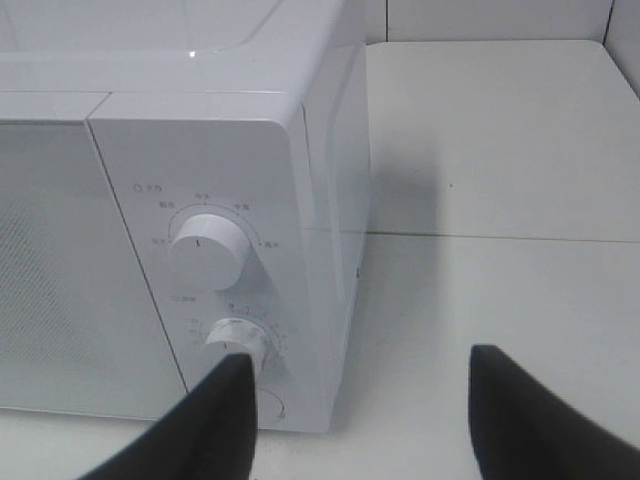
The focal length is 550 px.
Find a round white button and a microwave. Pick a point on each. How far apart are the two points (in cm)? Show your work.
Round white button: at (210, 249), depth ≈ 26.4 cm
Microwave: at (185, 180), depth ≈ 26.1 cm
Offset across the image ≈ 3.4 cm
Depth offset = 26.4 - 26.1 = 0.3 cm
Total distance = √(offset across the image² + depth offset²) = √(3.4² + 0.3²) = 3.4 cm
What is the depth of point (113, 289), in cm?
31.2
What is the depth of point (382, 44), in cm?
103.0
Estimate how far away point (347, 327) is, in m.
0.434
